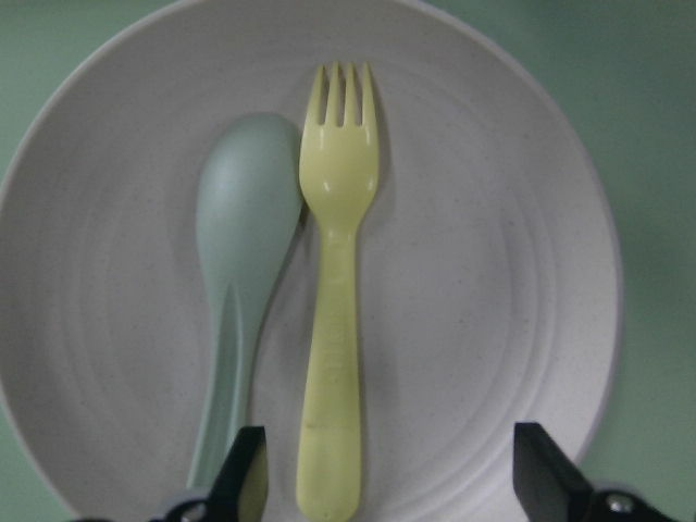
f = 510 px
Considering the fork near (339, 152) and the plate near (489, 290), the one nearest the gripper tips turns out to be the plate.
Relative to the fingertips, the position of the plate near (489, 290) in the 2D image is higher.
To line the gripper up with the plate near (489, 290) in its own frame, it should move 1.5in to the right and 1.8in up.
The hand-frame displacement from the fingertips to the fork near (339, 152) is 0.6in to the left, 3.7in up and 0.6in forward.
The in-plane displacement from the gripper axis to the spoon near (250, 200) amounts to 1.7in to the left and 3.0in up.
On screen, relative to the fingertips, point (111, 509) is lower.
